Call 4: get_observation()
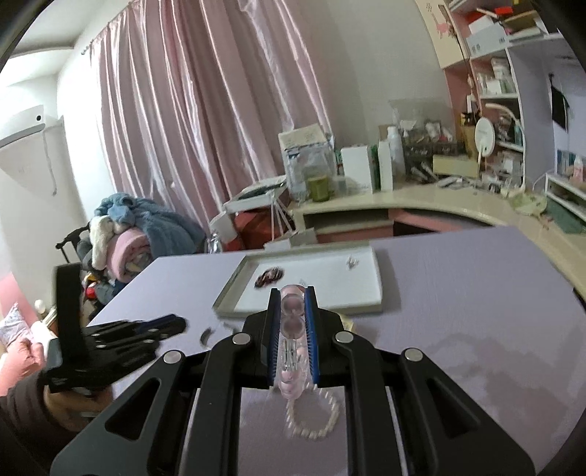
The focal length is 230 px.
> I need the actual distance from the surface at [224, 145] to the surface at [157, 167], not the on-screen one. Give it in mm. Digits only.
536
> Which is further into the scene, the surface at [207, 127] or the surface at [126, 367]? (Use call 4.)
surface at [207, 127]
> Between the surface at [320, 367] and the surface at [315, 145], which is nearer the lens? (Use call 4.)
surface at [320, 367]
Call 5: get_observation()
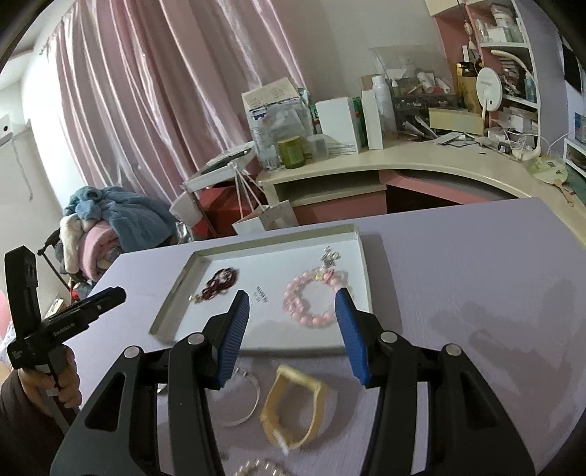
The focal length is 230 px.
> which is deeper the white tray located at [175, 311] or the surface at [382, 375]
white tray located at [175, 311]
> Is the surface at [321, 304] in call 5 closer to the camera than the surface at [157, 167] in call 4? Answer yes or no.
Yes
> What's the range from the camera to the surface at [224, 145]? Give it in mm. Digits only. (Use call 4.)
1135
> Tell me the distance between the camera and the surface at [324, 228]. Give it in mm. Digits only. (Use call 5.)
341
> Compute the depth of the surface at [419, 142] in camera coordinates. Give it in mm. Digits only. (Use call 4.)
872
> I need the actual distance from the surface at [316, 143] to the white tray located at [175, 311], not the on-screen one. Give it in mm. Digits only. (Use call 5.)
628
